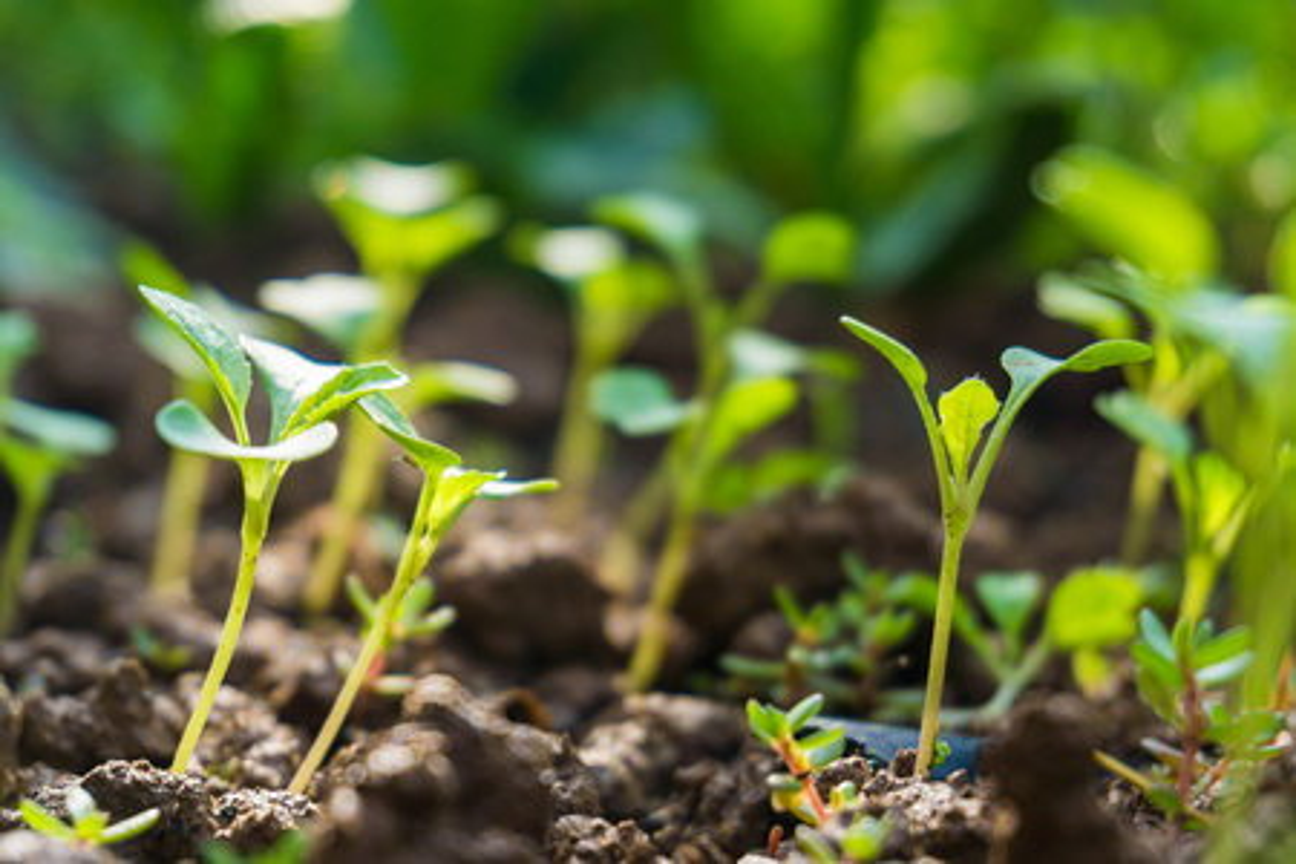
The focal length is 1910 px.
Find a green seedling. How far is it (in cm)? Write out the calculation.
Position in the image: (712, 393)
Edge pixels: (626, 681), (787, 220)
Span in the image = √((787 - 626)² + (681 - 220)²) = 488 px
True span ≈ 7.3 cm
Depth = focal length · true span / span in the image = 1910 · 7.3 / 488 = 28.6 cm
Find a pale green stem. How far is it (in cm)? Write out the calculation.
Position in the image: (375, 635)
Edge pixels: (300, 793), (436, 482)
Span in the image = √((436 - 300)² + (793 - 482)²) = 339 px
True span ≈ 3.7 cm
Depth = focal length · true span / span in the image = 1910 · 3.7 / 339 = 20.8 cm
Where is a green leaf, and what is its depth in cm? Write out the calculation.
Position in the image: (217, 444)
Edge pixels: (156, 424), (332, 444)
Span in the image = √((332 - 156)² + (444 - 424)²) = 177 px
True span ≈ 1.8 cm
Depth = focal length · true span / span in the image = 1910 · 1.8 / 177 = 19.4 cm
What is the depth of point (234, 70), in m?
0.389
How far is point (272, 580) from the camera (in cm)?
29.0
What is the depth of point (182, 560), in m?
0.302
